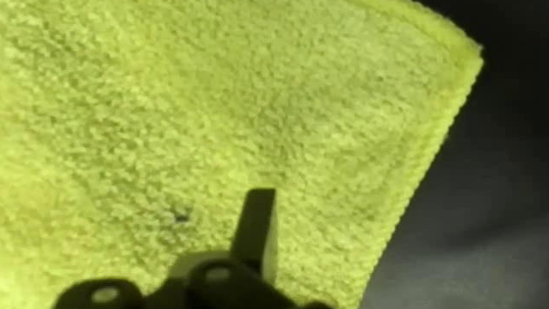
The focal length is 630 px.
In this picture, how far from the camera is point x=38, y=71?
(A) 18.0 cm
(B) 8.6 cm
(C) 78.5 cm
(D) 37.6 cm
(A) 18.0 cm
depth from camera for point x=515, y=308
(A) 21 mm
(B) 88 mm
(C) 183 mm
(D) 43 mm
(C) 183 mm
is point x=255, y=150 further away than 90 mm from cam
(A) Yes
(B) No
(A) Yes
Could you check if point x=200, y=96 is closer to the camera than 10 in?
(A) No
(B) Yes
(B) Yes
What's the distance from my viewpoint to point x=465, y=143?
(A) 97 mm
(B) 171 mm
(B) 171 mm
